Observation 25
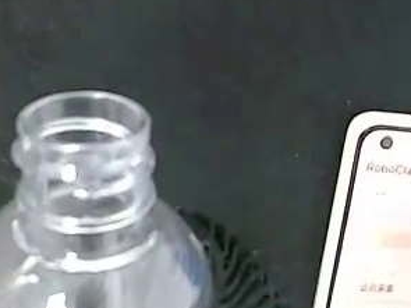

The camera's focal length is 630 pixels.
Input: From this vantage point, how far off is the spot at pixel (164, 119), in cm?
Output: 21.8
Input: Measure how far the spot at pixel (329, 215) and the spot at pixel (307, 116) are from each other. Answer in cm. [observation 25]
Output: 4.0
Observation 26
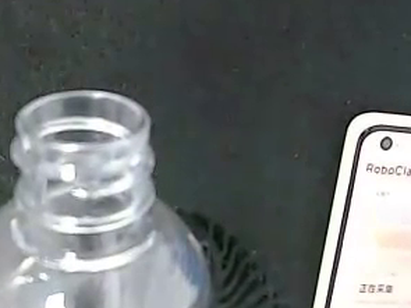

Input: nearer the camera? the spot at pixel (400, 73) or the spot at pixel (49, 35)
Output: spot at pixel (49, 35)
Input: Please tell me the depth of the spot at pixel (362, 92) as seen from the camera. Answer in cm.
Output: 24.0
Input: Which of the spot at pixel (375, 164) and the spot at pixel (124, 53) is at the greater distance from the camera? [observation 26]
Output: spot at pixel (375, 164)
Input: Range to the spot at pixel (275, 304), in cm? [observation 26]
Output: 10.6
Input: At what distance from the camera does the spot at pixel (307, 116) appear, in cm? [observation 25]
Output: 23.6
